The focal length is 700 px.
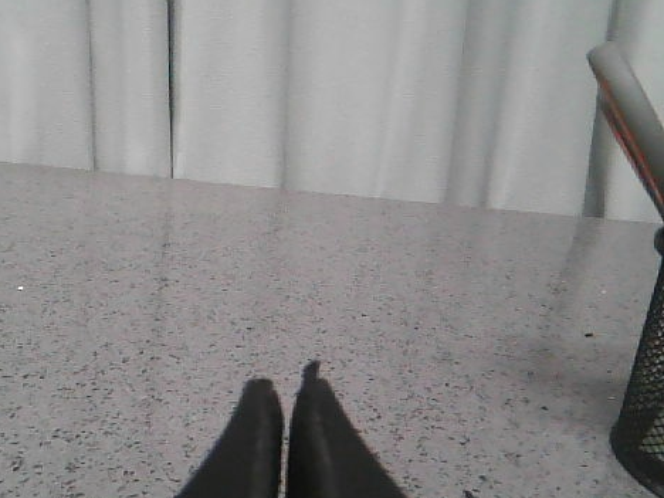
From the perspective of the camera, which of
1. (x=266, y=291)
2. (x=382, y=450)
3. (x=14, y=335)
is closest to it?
(x=382, y=450)

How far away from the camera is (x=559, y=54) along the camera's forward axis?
2.112 ft

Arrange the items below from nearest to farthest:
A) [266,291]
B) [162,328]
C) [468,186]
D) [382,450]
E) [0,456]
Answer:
[0,456]
[382,450]
[162,328]
[266,291]
[468,186]

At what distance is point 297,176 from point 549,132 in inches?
9.50

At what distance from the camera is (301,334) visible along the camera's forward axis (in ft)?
1.252

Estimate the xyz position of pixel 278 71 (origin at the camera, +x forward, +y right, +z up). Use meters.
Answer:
(0.630, -0.048, 0.161)

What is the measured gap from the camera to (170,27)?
0.610m

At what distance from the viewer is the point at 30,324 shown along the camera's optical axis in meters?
0.355

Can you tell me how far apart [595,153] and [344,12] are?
0.280 m

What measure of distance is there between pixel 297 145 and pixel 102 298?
326 mm

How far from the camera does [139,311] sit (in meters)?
0.384

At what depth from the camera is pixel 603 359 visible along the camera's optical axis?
1.312ft

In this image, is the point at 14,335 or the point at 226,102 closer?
the point at 14,335

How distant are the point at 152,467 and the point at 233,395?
0.061 metres

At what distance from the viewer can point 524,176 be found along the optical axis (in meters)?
0.679

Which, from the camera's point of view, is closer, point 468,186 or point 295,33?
point 295,33

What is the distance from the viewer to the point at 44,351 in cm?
33.2

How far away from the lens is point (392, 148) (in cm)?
65.4

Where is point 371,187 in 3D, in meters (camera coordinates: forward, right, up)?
(0.678, 0.038, 0.059)

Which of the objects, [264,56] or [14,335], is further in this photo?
[264,56]

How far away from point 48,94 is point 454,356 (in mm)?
443

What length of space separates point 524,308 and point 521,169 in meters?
0.252

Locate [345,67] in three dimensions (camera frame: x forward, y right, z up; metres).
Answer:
(0.651, 0.012, 0.170)
